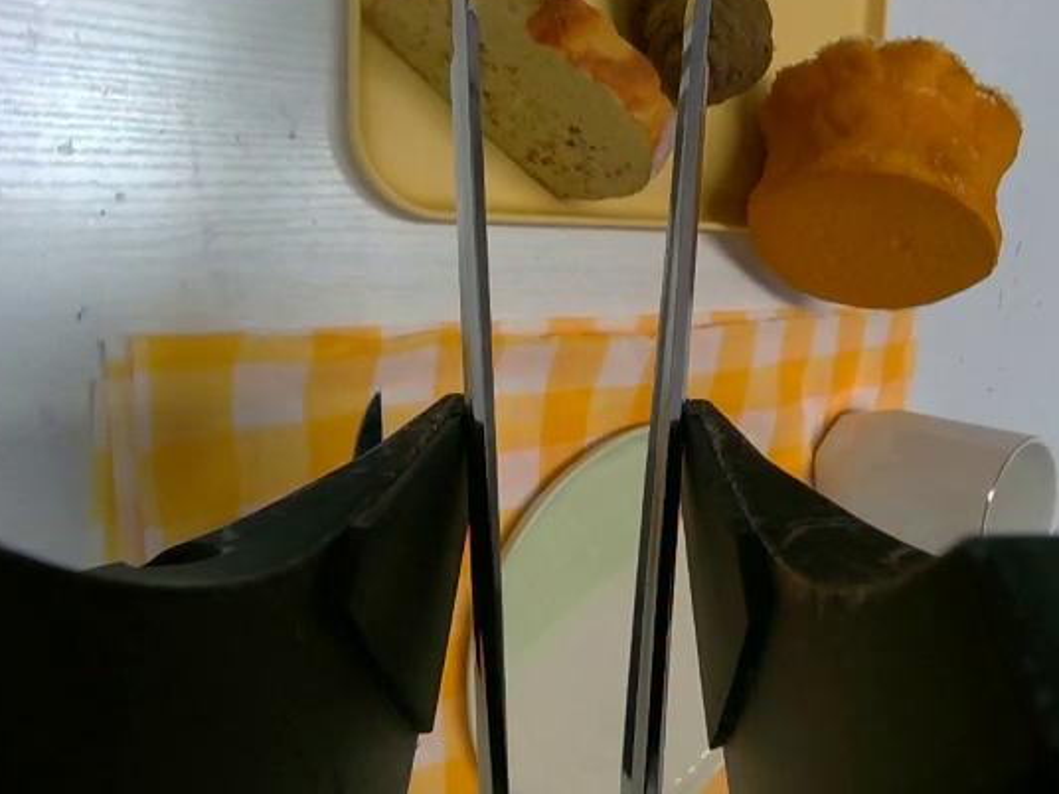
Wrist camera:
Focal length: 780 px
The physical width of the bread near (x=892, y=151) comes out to 3.9 in.
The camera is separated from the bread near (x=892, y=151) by 12.3 in.
